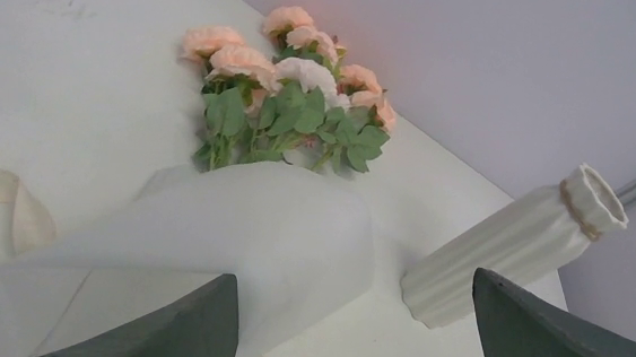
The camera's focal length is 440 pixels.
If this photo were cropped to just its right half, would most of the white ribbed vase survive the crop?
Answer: yes
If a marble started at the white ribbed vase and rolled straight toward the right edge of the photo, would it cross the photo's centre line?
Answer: no
